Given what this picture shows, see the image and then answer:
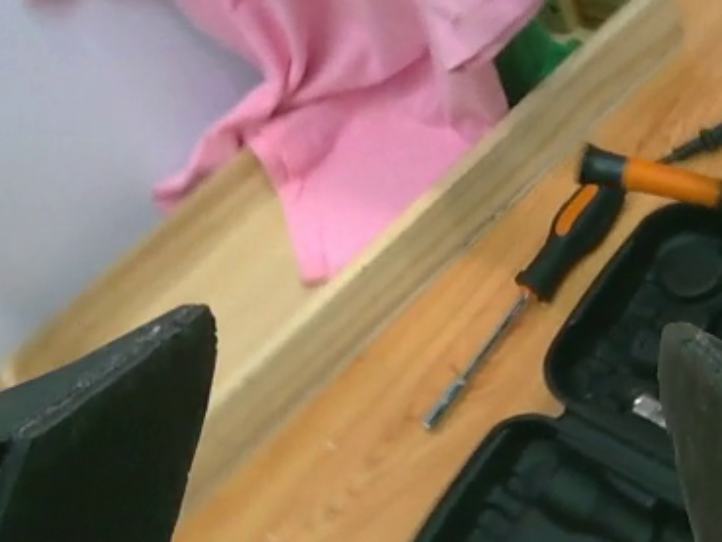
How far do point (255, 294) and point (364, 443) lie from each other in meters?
0.186

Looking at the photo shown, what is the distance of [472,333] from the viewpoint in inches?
19.18

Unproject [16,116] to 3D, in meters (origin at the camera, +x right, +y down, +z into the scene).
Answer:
(-0.271, -0.123, 0.625)

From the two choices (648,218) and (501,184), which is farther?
(501,184)

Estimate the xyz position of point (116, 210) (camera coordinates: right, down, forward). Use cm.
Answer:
(-21.4, -5.4, 69.5)

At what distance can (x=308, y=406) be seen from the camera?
0.527 meters

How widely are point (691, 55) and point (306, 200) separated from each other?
0.328 m

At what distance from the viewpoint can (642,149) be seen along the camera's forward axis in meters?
0.501

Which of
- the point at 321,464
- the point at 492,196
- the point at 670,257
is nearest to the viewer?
the point at 670,257

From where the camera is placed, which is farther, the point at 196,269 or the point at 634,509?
the point at 196,269

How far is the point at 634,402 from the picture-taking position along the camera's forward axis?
370 millimetres

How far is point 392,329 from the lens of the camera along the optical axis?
527 millimetres

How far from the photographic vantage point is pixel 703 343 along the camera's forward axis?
0.123m

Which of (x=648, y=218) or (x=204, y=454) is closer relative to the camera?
(x=648, y=218)

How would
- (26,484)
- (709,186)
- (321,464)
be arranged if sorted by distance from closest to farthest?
1. (26,484)
2. (709,186)
3. (321,464)

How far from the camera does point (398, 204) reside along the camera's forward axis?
0.590 metres

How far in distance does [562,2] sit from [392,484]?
39.4 cm

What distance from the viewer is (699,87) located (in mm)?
507

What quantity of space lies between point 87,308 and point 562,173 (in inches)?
16.23

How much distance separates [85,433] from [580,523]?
0.314 m

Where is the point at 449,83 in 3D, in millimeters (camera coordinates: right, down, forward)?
(59, -125, 501)

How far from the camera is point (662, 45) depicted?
21.02 inches

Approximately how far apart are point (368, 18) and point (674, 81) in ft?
0.735
